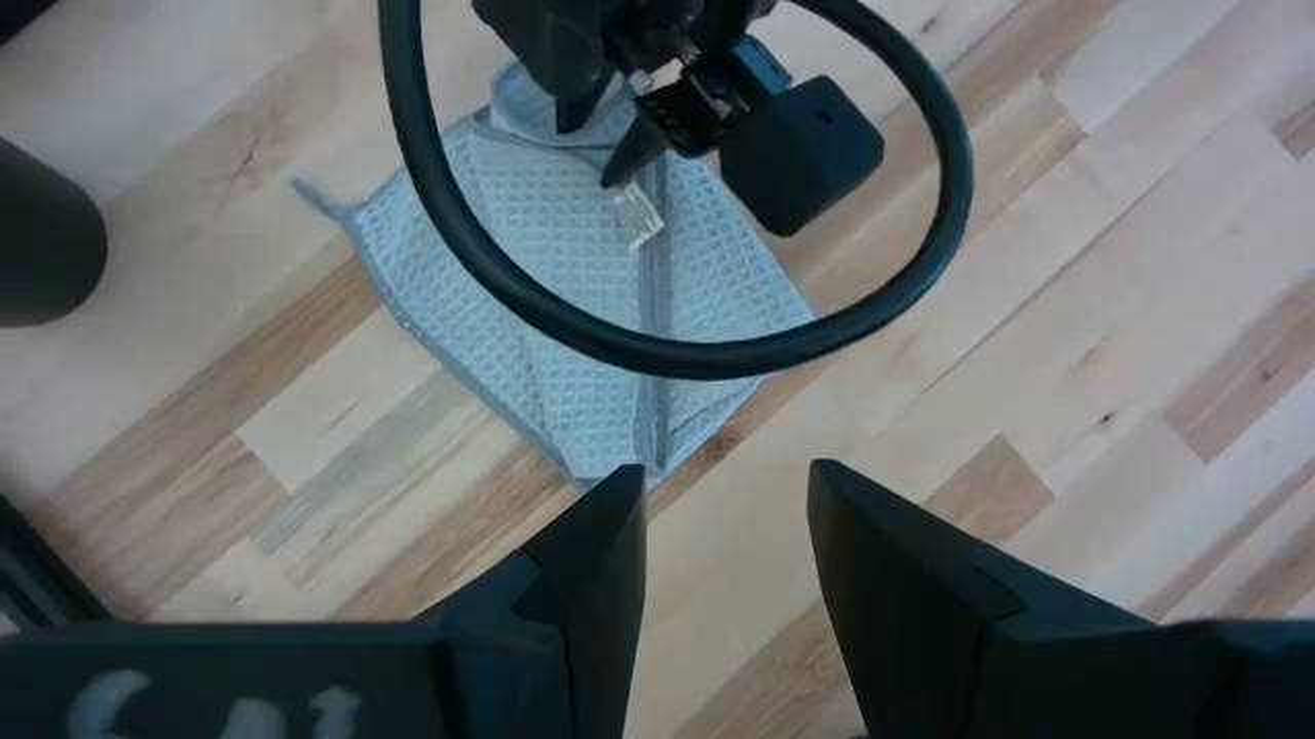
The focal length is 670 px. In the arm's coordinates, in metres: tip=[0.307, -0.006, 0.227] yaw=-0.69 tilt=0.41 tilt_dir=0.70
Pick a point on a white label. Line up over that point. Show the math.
White label: pixel (640, 206)
Spot straight below the gripper: (653, 438)
Error right in the image: about -0.005 m
Error up in the image: about 0.118 m
Image right, in the arm's axes = (cos(yaw), sin(yaw)) = (cos(-0.69), sin(-0.69)) = (0.771, -0.637)
Image up, in the arm's axes = (-sin(yaw), cos(yaw)) = (0.637, 0.771)
Move = error right * image right + error up * image up = -0.005 * (0.771, -0.637) + 0.118 * (0.637, 0.771) = (0.071, 0.094) m
Goal = tip + move = (0.307, -0.006) + (0.071, 0.094) = (0.378, 0.088) m
Distance to move = sqrt(0.071^2 + 0.094^2) = 0.118 m
Lined up before the move (within 0.02 m)? 0.118 >= 0.02, so no
